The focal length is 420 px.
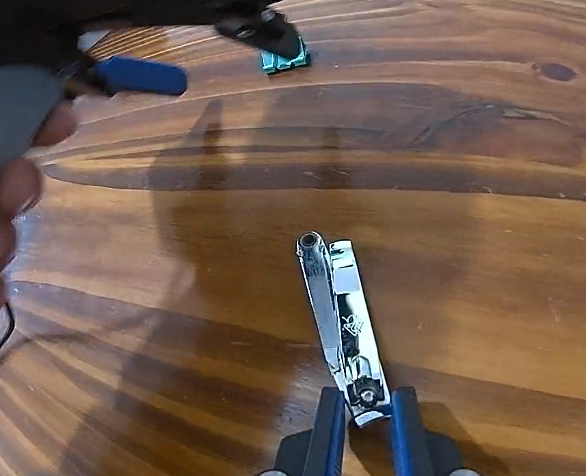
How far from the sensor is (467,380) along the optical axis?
11.9 centimetres

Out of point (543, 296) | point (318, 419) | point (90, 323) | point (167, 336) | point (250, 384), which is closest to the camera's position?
point (318, 419)

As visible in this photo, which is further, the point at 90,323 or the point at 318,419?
the point at 90,323

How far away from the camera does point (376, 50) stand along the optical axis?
0.214m

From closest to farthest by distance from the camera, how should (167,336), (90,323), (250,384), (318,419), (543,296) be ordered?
1. (318,419)
2. (543,296)
3. (250,384)
4. (167,336)
5. (90,323)

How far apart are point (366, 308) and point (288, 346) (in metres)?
0.032

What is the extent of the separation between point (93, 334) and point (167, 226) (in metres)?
0.065

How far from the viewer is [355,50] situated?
22.0 cm

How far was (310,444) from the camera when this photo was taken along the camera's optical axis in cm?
8.7

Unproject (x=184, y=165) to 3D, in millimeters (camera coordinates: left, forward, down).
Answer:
(59, 220, -39)

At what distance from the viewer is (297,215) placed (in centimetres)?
17.5

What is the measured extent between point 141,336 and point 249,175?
8.9 cm

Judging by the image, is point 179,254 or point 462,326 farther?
point 179,254

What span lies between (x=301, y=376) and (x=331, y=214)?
0.214 ft

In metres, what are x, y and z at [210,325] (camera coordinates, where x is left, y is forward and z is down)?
(0.034, 0.165, 0.034)

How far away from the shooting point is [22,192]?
0.358ft

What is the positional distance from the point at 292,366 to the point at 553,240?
10.5 centimetres

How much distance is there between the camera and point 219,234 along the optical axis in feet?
0.610

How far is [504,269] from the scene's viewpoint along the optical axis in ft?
0.434

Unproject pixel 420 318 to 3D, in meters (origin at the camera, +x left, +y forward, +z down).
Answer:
(-0.043, 0.135, 0.027)

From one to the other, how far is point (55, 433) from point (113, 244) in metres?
0.103

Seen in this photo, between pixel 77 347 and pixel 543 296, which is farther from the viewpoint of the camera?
pixel 77 347

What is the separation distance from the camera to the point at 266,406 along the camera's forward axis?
0.459ft
